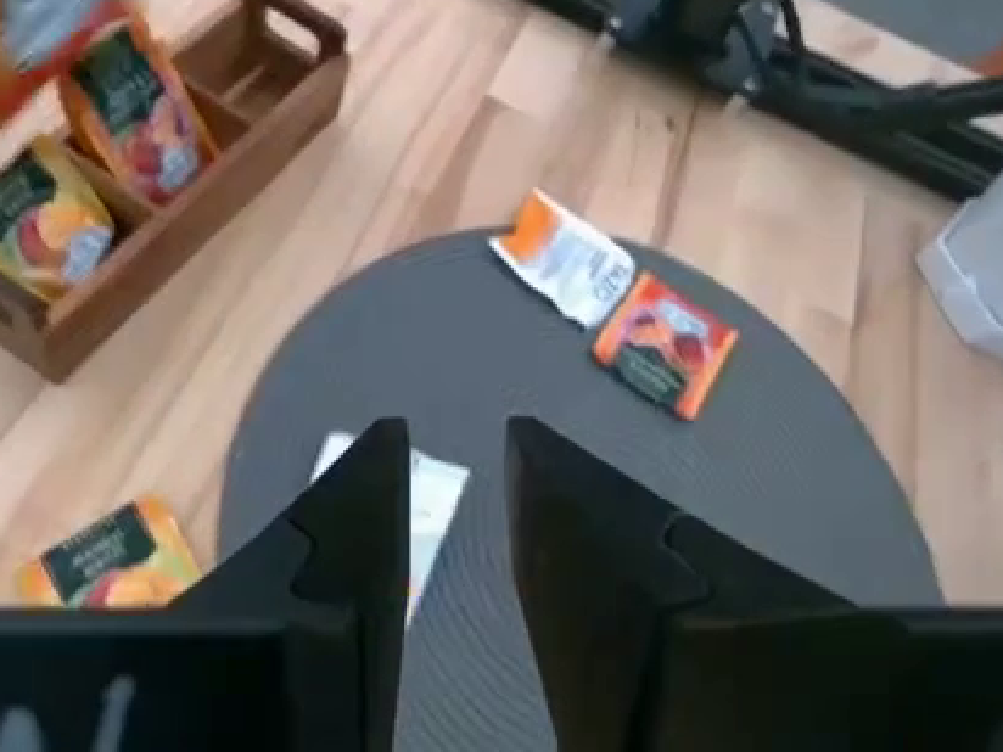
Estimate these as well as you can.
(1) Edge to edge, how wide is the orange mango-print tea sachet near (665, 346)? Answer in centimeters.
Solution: 6.8 centimeters
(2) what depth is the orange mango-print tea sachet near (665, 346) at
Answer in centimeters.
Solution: 45.0 centimeters
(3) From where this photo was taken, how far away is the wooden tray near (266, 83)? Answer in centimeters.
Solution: 48.9 centimeters
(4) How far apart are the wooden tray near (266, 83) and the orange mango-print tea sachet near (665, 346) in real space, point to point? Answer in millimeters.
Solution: 287 millimeters
